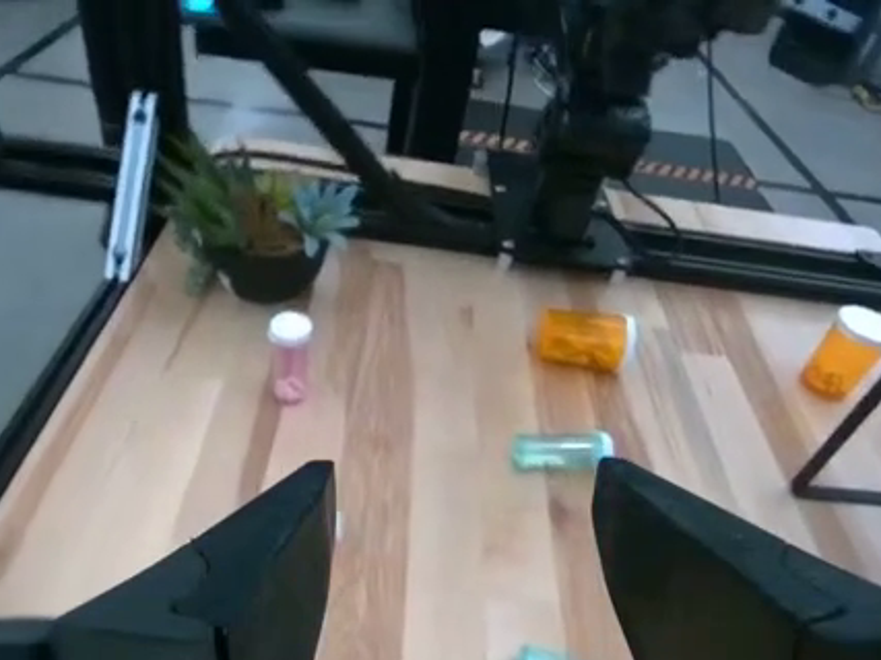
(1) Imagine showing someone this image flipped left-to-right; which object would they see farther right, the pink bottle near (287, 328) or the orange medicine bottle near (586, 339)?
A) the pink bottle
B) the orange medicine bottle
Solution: A
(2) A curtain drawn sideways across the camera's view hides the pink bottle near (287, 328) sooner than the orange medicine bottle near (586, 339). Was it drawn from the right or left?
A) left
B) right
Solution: A
